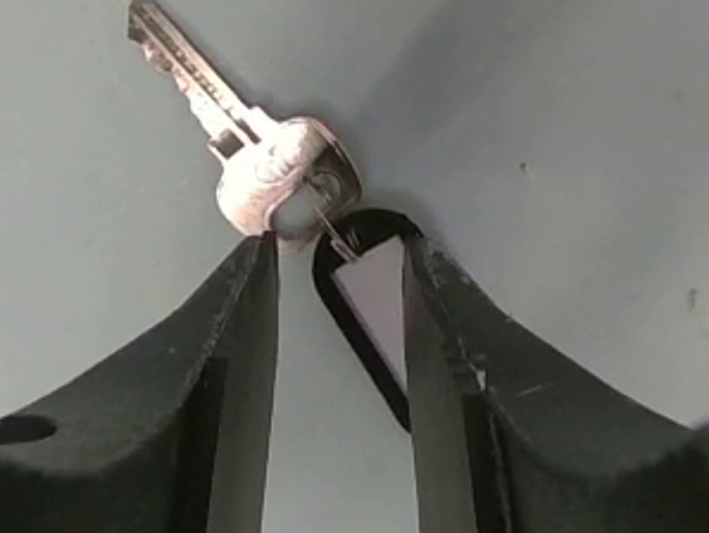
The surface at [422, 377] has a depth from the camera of 11.7cm.
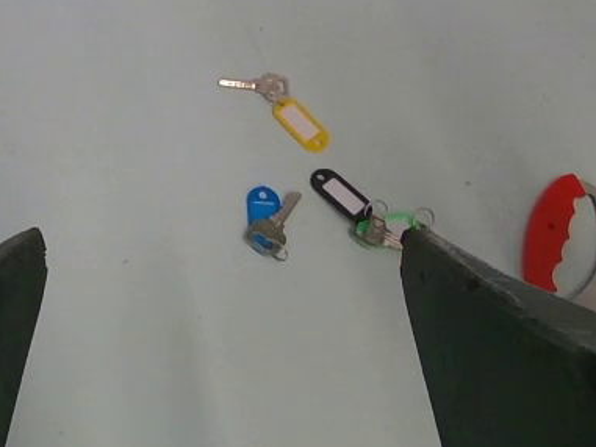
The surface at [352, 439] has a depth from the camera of 35.8cm.
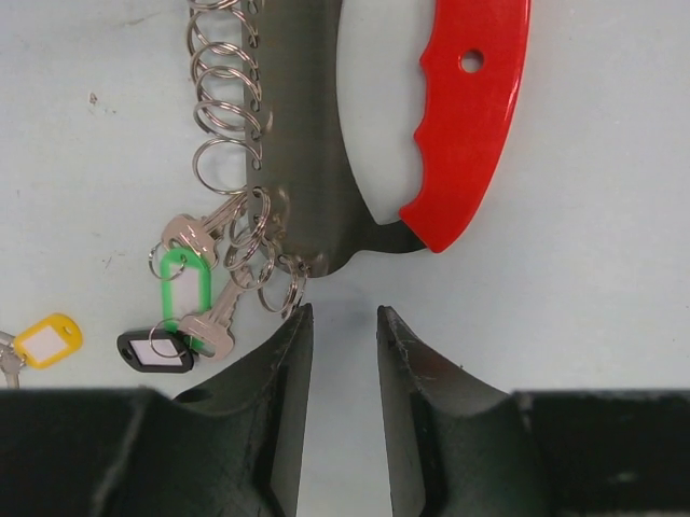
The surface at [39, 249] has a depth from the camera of 20.1cm.
